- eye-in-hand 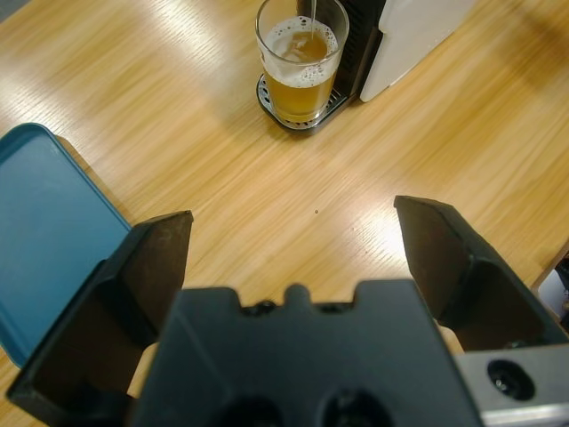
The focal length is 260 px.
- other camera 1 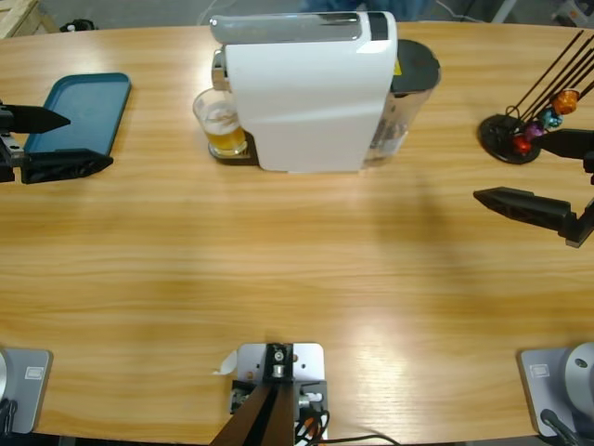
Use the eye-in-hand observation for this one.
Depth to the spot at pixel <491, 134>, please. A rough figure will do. 310 millimeters
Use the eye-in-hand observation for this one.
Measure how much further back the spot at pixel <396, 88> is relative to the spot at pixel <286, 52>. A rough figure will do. 97 millimeters
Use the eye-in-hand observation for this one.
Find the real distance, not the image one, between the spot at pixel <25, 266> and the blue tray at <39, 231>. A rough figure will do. 39 millimeters
